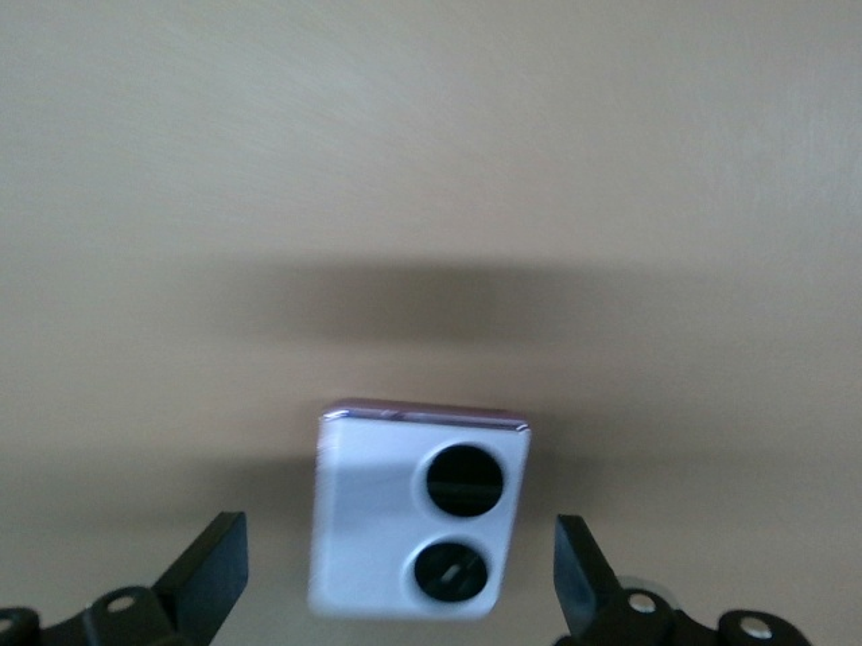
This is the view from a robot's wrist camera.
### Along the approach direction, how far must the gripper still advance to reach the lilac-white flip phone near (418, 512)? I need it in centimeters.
3.0 centimetres

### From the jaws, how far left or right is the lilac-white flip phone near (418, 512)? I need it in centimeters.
Right: 0.4 centimetres

